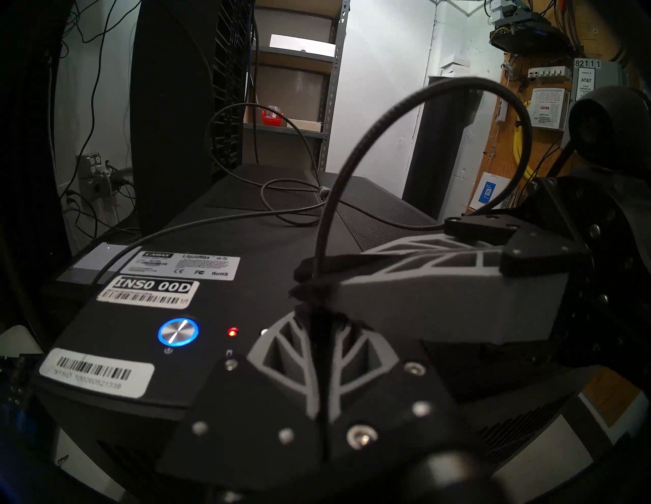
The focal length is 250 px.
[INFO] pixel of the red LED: (232, 331)
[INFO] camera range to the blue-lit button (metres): 0.105
